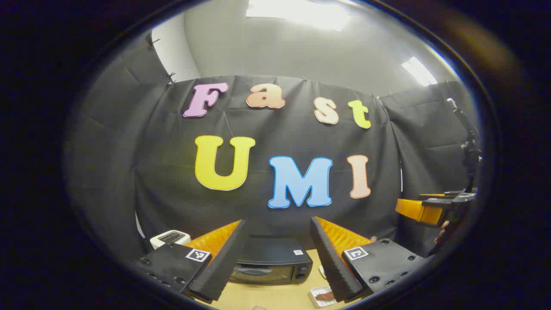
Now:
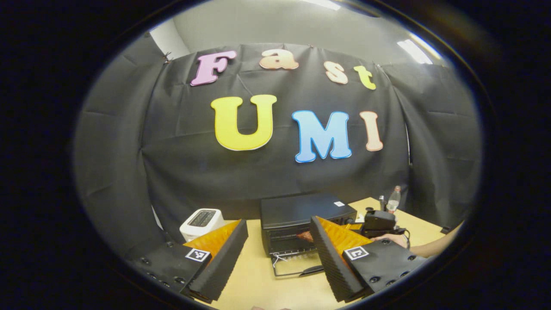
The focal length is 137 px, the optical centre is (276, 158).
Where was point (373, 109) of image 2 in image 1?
[364, 151]
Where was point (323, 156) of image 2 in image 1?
[299, 204]
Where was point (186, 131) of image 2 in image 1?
[172, 161]
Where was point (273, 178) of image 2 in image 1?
[244, 219]
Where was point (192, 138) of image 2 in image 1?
[176, 169]
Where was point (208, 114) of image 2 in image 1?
[192, 149]
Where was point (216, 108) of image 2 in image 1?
[199, 145]
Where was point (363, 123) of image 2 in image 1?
[350, 169]
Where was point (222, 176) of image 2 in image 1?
[197, 209]
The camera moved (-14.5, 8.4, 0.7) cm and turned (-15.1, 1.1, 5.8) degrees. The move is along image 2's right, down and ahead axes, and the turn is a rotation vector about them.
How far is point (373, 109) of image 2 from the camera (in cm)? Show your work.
Match in image 1: (364, 151)
Lens distortion: too large to triangulate
Depth ≈ 79.8 cm
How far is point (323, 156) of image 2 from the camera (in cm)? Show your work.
Match in image 1: (299, 204)
Lens distortion: too large to triangulate
Depth ≈ 75.3 cm
